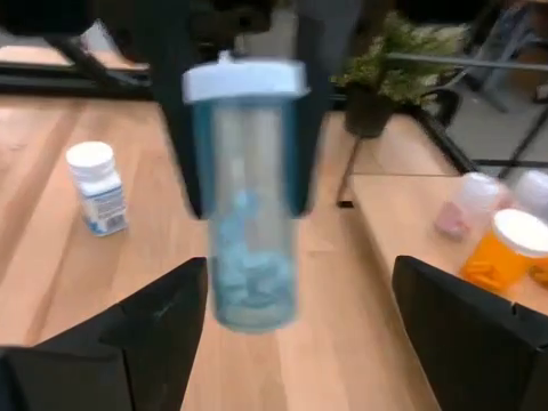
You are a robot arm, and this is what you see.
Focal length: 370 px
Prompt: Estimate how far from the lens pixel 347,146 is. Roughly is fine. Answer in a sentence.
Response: Its depth is about 0.55 metres.

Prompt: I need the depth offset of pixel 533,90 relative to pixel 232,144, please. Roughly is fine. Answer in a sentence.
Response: Pixel 533,90 is farther by 2.82 metres.

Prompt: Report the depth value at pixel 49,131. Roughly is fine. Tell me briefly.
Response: Looks like 0.48 metres.

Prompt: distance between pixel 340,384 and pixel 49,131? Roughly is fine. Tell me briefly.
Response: Straight line: 0.47 metres.

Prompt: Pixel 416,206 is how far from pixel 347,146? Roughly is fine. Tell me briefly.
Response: 0.19 metres or so.

